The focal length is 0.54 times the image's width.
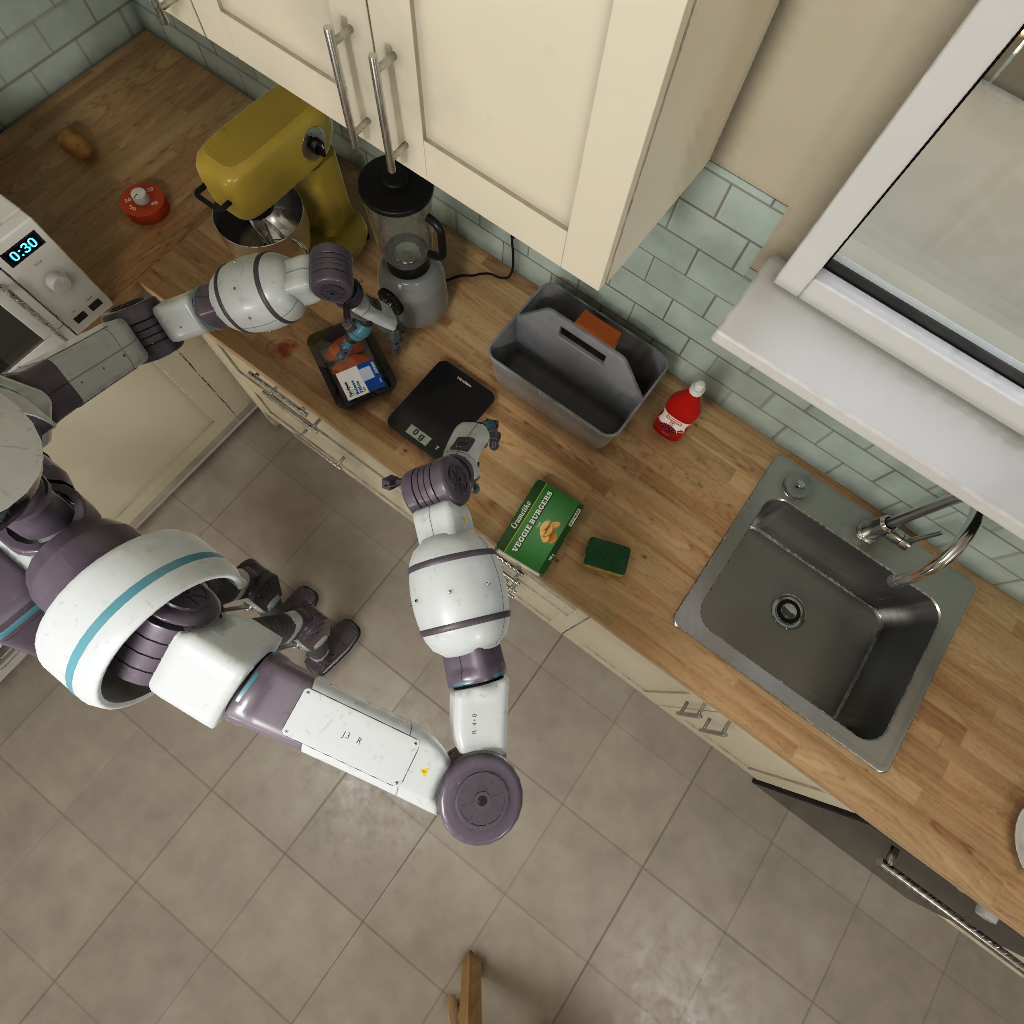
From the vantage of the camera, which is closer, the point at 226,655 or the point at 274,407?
the point at 226,655

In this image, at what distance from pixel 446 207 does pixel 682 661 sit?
4.108 ft

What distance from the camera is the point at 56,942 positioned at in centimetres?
178.7

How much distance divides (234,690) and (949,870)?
1.396m

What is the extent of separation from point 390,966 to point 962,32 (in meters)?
2.449

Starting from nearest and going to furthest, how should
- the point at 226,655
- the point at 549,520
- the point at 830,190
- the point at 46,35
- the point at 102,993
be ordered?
1. the point at 226,655
2. the point at 830,190
3. the point at 549,520
4. the point at 46,35
5. the point at 102,993

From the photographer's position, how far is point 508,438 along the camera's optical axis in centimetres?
137.2

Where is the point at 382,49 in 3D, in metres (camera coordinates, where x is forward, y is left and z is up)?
(0.746, 0.168, 0.601)

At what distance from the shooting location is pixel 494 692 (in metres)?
0.803

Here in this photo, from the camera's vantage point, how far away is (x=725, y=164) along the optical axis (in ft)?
3.080

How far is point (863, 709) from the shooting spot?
1.330m

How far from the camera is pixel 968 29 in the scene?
0.605 metres

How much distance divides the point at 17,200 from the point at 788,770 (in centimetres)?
250.4

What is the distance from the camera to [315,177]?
4.278 ft

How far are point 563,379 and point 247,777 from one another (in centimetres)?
168.5

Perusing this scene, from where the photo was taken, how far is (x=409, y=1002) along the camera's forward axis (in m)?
1.794

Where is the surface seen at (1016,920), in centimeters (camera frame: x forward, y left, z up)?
(113.7, -99.9, -80.9)

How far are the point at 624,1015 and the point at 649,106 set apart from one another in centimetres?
236.3

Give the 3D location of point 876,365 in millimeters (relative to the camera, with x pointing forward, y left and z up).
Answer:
(958, -608, 245)

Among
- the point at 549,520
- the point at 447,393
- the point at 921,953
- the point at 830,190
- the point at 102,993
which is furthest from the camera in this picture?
the point at 921,953

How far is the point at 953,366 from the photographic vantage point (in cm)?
91.2

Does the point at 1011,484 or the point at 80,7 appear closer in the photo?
the point at 1011,484

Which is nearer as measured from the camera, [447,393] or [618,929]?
[447,393]
